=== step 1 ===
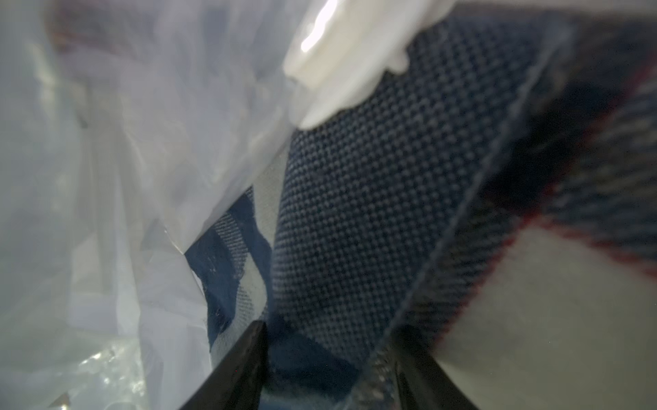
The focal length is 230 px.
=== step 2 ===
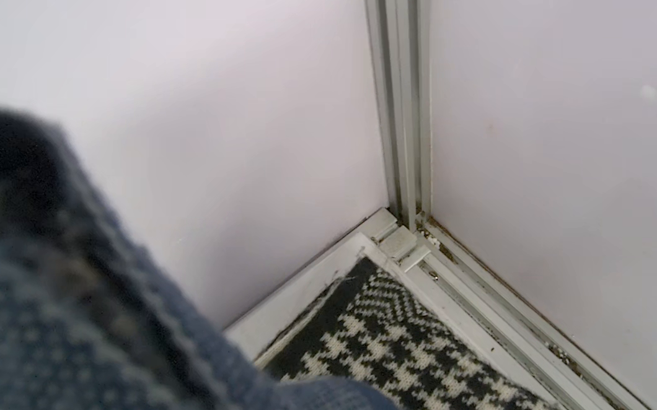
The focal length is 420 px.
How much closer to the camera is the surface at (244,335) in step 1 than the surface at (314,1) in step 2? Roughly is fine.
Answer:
0.20 m.
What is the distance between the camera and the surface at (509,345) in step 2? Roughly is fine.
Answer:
0.32 m.
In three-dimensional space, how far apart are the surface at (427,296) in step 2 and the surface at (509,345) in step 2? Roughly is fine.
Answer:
0.07 m.
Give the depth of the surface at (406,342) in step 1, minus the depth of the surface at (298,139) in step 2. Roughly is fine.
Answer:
-0.25 m.
